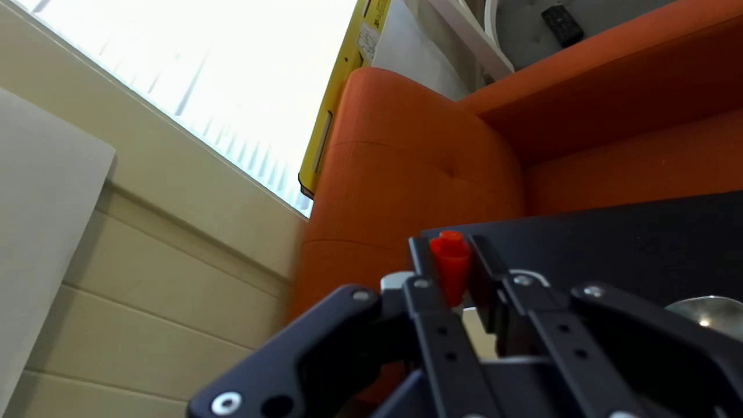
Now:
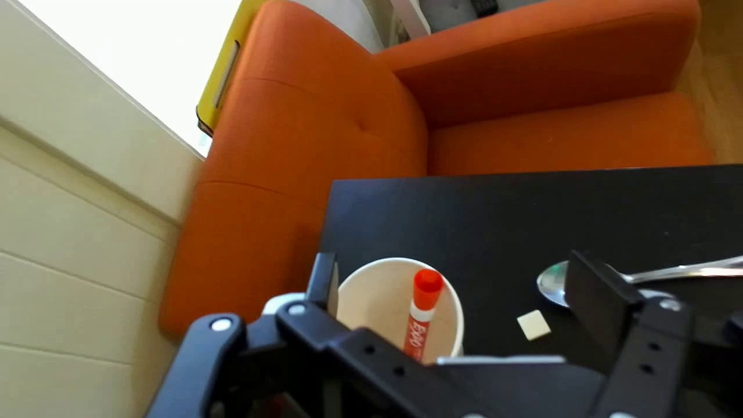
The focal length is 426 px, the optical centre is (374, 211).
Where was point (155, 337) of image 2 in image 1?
hidden
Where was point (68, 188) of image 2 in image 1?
[198, 256]
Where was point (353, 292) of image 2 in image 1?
hidden
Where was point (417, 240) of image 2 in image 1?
hidden
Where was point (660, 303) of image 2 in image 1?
on the gripper
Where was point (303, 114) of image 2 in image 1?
[393, 169]
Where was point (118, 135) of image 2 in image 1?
[235, 207]
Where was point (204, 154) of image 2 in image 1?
[307, 216]
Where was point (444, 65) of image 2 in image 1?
[530, 102]
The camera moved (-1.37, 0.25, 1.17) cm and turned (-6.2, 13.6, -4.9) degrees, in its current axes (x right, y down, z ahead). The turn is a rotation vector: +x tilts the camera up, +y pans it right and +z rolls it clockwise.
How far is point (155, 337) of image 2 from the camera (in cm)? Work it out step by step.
In image 1: hidden, so can't triangulate
Depth by eye ≈ 55.4 cm
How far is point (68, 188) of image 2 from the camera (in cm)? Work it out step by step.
In image 1: (198, 256)
Lens distortion: small
With the camera's turn undone = (198, 256) rotated by (6.2, -13.6, 4.9) degrees = (63, 191)
Disparity in x = 63 − 68 = -5 px, too small to triangulate
Depth by eye ≈ 46.0 cm
